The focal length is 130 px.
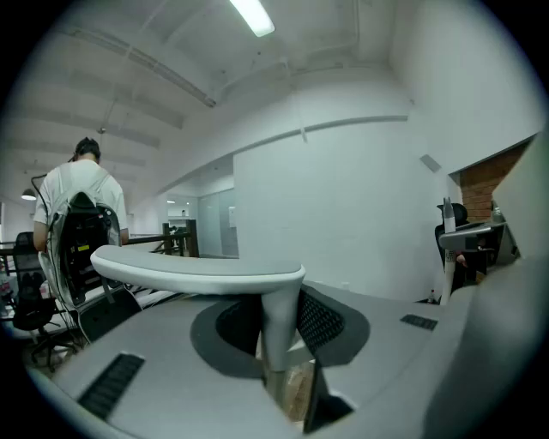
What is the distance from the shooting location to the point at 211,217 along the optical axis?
14.407 feet

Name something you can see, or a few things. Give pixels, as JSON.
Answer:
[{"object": "black office chair", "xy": [81, 248]}, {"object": "dustpan handle", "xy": [198, 271]}, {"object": "white shirt", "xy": [82, 182]}]

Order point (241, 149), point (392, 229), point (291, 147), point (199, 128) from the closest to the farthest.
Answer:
1. point (392, 229)
2. point (291, 147)
3. point (241, 149)
4. point (199, 128)

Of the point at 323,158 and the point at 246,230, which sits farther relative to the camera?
the point at 246,230

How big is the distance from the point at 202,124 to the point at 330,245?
9.692 ft

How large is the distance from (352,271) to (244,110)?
2.542 m

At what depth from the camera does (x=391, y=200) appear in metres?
1.009

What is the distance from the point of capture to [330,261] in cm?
125.2

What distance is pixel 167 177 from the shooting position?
243.1 centimetres

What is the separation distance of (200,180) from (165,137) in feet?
6.896

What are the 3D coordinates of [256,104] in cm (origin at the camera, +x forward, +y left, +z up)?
(150.1, 27.2, 166.1)

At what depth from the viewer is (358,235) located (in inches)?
44.97

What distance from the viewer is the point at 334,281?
1.237 meters

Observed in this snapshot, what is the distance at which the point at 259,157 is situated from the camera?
1549mm

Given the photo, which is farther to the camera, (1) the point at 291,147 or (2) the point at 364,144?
(1) the point at 291,147

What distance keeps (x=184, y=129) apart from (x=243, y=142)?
1.990 m

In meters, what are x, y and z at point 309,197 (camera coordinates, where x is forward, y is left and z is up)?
(1.329, -0.352, 0.224)

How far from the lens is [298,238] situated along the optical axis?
138.4cm
